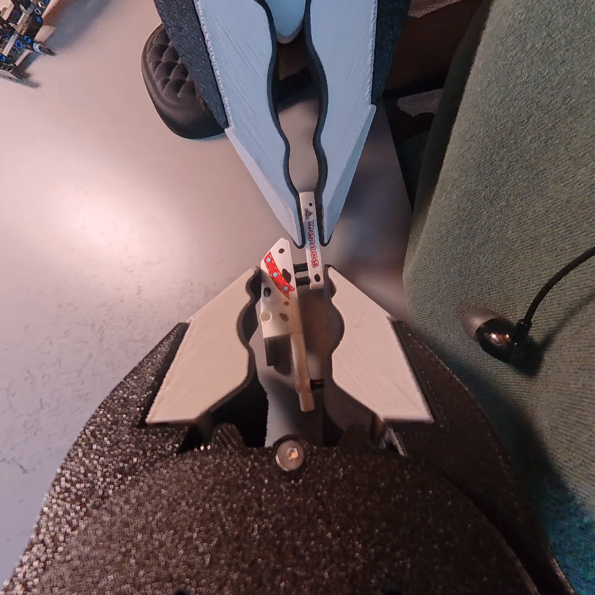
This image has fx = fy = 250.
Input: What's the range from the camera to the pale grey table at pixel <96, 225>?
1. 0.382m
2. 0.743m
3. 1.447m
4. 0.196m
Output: 4. 0.196m
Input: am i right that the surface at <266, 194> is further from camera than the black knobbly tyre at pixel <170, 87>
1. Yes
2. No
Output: 2. No
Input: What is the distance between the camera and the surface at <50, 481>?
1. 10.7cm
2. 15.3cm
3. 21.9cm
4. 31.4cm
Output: 2. 15.3cm
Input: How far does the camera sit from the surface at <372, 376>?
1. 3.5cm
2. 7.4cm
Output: 2. 7.4cm
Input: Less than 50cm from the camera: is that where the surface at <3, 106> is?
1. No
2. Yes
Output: 2. Yes
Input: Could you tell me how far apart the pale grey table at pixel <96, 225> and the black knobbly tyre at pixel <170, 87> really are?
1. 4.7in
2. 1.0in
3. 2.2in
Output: 1. 4.7in
